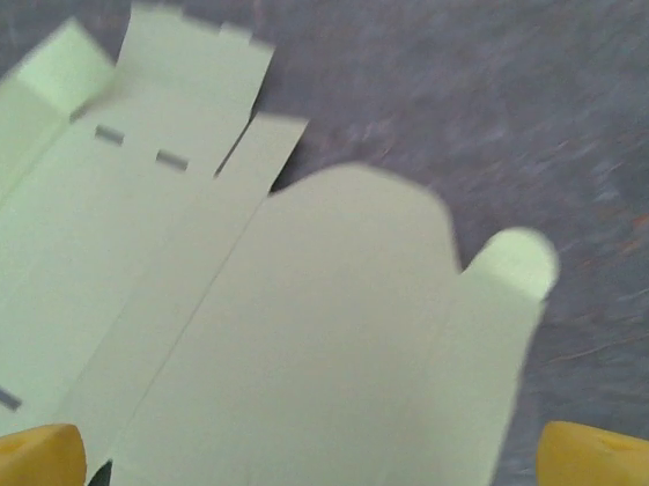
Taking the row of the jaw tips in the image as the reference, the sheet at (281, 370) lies above it.
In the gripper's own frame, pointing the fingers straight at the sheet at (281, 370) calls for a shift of 13 millimeters left and 55 millimeters down.
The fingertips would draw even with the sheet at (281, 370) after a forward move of 95 millimeters.
